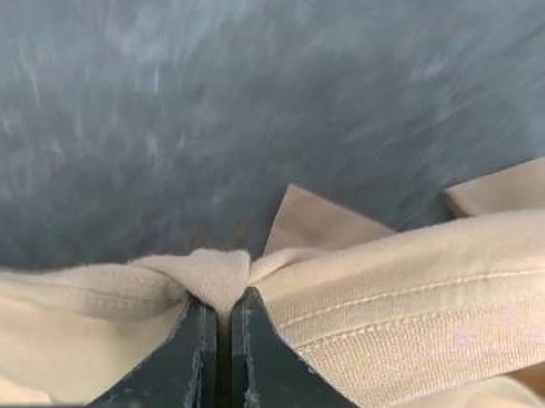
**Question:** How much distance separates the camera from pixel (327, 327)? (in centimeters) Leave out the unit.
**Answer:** 16

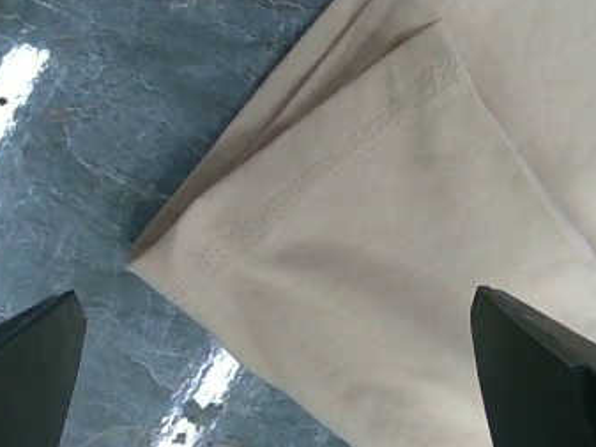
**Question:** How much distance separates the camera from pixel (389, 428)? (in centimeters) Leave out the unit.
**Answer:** 26

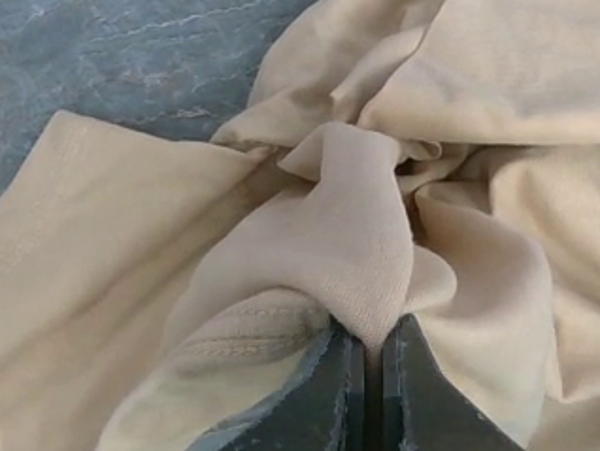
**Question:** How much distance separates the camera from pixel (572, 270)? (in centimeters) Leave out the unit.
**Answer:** 27

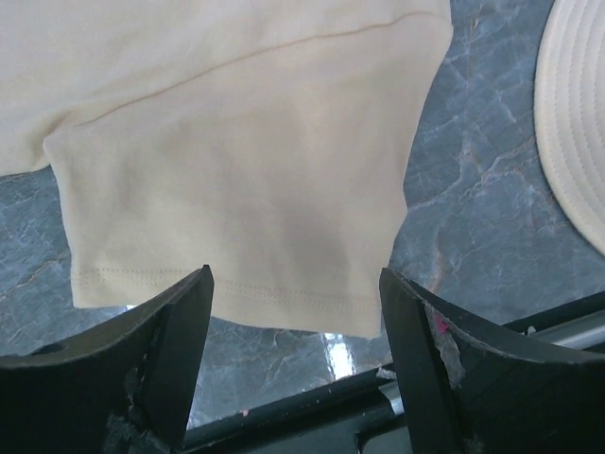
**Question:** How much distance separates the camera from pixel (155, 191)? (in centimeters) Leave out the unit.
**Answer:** 20

